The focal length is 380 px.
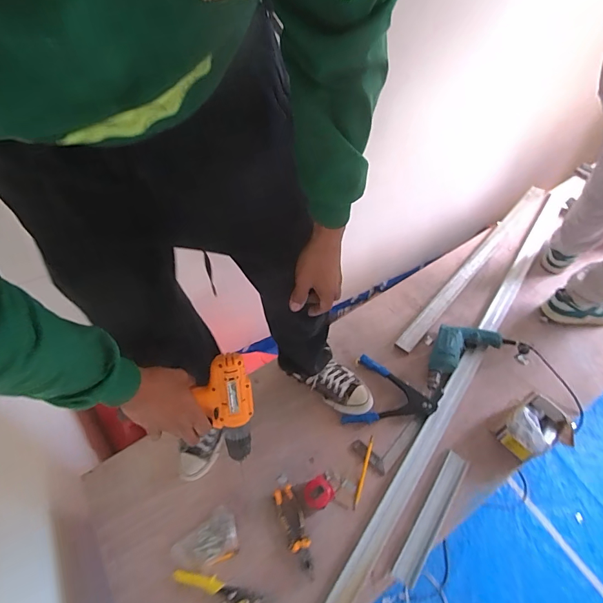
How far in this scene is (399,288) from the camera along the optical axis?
4.156 ft

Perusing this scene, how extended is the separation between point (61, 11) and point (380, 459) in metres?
0.975

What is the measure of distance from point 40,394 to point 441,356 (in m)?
0.924

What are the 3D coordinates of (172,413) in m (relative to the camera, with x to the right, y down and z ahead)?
(-0.188, 0.162, 0.546)

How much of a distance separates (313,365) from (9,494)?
2.403 feet

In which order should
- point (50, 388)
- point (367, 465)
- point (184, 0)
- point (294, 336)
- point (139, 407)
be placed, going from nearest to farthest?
point (184, 0) → point (50, 388) → point (139, 407) → point (294, 336) → point (367, 465)

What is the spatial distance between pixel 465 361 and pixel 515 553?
2.769 feet

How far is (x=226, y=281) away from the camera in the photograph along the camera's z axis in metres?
0.798

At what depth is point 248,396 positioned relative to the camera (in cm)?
62.5

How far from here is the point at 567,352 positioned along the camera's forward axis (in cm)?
110.8

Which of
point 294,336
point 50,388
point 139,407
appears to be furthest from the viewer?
point 294,336

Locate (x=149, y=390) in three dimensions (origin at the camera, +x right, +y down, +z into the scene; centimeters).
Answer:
(-20.8, 12.2, 51.6)

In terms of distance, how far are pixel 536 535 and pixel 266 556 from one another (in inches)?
43.28

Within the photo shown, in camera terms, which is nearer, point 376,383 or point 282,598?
point 282,598

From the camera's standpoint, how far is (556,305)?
110.6cm

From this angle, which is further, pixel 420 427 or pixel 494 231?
pixel 494 231

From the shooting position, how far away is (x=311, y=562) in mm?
806

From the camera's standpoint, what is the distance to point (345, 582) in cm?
78.4

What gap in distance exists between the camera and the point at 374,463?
3.057ft

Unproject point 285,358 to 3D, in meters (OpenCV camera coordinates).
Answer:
(-0.040, 0.144, 0.950)

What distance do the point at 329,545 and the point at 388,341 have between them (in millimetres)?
556

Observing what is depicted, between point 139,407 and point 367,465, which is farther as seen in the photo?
point 367,465

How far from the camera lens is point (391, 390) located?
3.428ft
